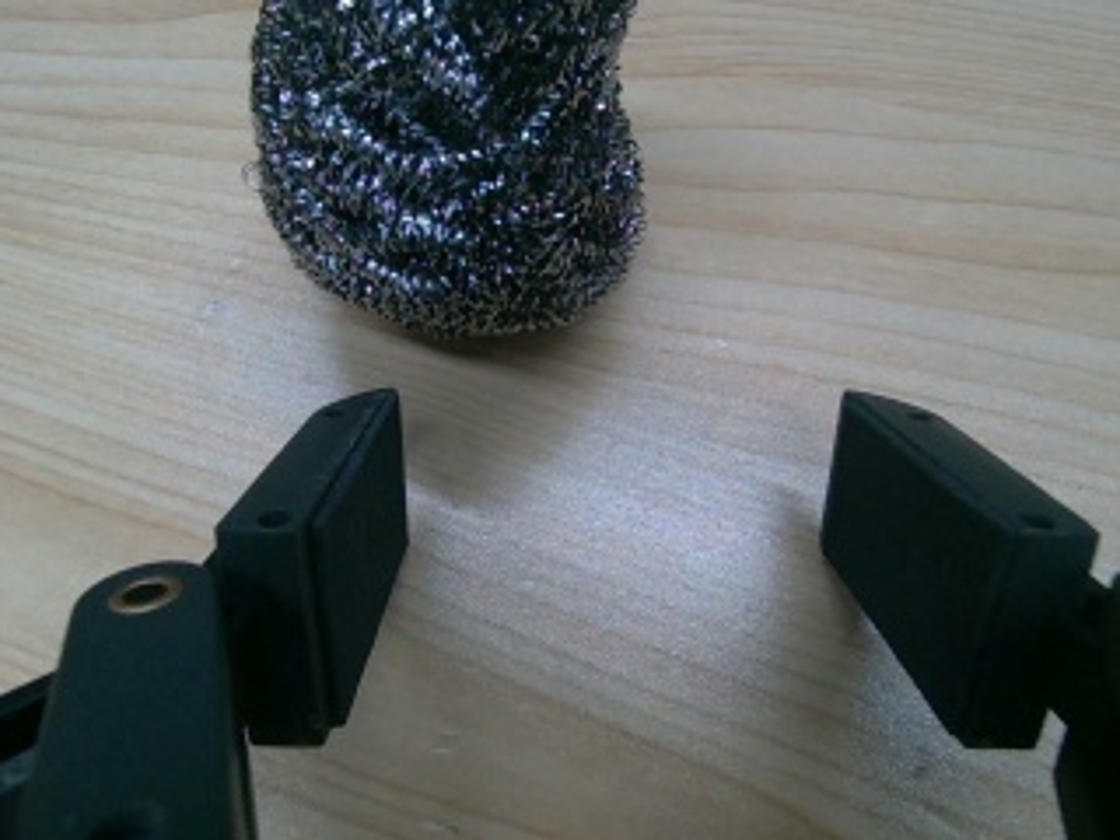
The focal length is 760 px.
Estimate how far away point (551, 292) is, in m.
0.102
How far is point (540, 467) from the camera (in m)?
0.115
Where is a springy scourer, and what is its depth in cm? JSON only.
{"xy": [449, 176], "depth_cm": 8.9}
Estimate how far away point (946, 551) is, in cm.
7.2
